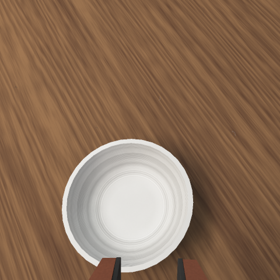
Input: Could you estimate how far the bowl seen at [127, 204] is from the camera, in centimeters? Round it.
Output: 21
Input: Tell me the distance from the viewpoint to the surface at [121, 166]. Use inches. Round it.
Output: 9
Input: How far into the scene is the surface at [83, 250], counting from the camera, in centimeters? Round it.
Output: 19
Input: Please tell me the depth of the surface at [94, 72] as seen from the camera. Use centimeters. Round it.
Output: 27
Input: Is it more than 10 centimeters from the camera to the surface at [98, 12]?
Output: yep
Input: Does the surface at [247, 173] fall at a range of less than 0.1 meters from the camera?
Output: nope
